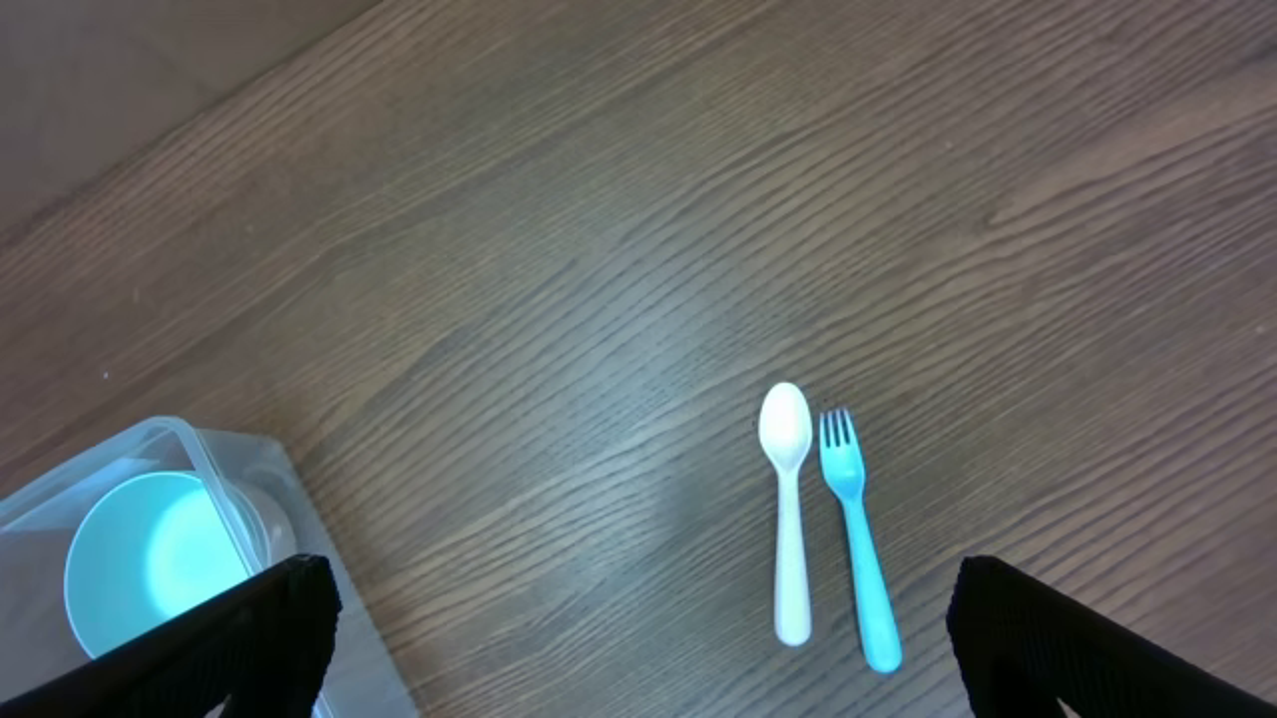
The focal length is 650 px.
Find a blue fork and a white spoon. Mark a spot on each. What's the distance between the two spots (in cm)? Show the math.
Blue fork: at (841, 447), depth ≈ 40.4 cm
White spoon: at (787, 417), depth ≈ 40.4 cm
Gap across the image ≈ 3.8 cm
Depth gap = 40.4 - 40.4 = 0.0 cm
Distance = sqrt(gap across the image^2 + depth gap^2) = sqrt(3.8^2 + 0.0^2) = 3.8 cm
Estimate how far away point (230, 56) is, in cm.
46.2
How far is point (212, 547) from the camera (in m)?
0.42
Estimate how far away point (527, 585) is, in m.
0.42
